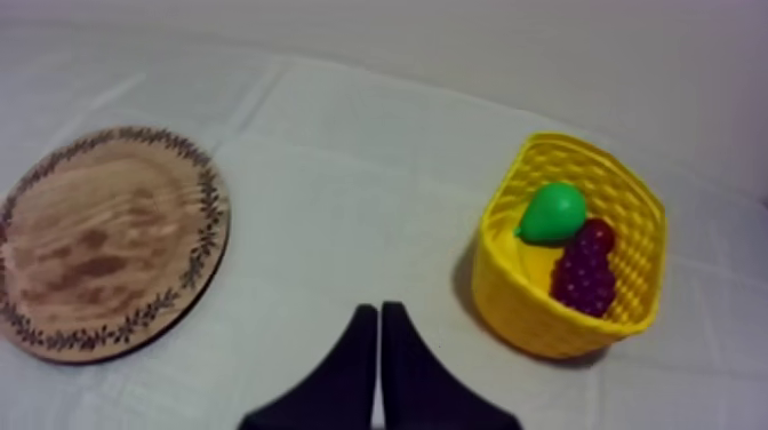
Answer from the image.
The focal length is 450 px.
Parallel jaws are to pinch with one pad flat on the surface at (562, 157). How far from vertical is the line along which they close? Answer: About 85 degrees.
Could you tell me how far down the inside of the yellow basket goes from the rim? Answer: About 10 centimeters.
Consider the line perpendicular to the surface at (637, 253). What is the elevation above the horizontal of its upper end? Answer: About 21 degrees.
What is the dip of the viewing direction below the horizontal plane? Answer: About 51 degrees.
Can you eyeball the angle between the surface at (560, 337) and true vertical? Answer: About 8 degrees.
